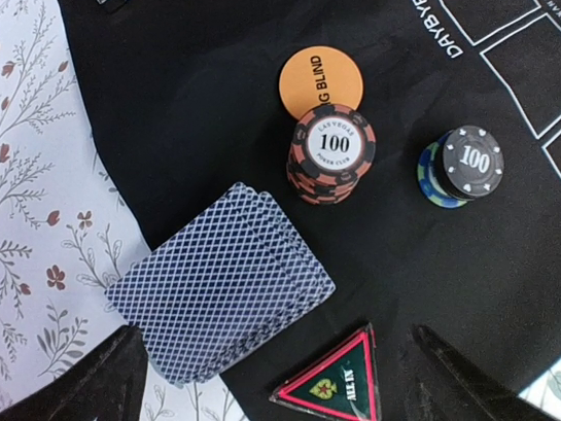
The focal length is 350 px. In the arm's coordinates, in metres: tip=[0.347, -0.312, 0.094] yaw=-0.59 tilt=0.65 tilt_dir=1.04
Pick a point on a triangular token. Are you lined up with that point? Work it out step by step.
Triangular token: at (338, 387)
Going straight down, the gripper lands at: (279, 308)
Gap right in the picture ≈ 0.031 m
Gap up in the picture ≈ -0.052 m
Picture right, in the arm's axes = (cos(yaw), sin(yaw)) = (cos(-0.59), sin(-0.59)) = (0.831, -0.556)
Picture up, in the arm's axes = (-sin(yaw), cos(yaw)) = (0.556, 0.831)
Move = gap right * picture right + gap up * picture up = 0.031 * (0.831, -0.556) + (-0.052) * (0.556, 0.831) = (-0.003, -0.060) m
New position = tip + move = (0.347, -0.312) + (-0.003, -0.060) = (0.344, -0.372) m
Length of the move = sqrt((-0.003)^2 + (-0.060)^2) = 0.060 m
Lined up (within 0.02 m)? 0.060 >= 0.02, so no
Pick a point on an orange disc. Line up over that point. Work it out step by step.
Orange disc: at (319, 75)
Going straight down, the gripper lands at: (279, 308)
Gap right in the picture ≈ 0.024 m
Gap up in the picture ≈ 0.126 m
Picture right, in the arm's axes = (cos(yaw), sin(yaw)) = (cos(-0.59), sin(-0.59)) = (0.831, -0.556)
Picture up, in the arm's axes = (-sin(yaw), cos(yaw)) = (0.556, 0.831)
Move = gap right * picture right + gap up * picture up = 0.024 * (0.831, -0.556) + 0.126 * (0.556, 0.831) = (0.090, 0.091) m
New position = tip + move = (0.347, -0.312) + (0.090, 0.091) = (0.437, -0.221) m
Length of the move = sqrt(0.090^2 + 0.091^2) = 0.128 m
Lined up to begin with (within 0.02 m)? 0.128 >= 0.02, so no
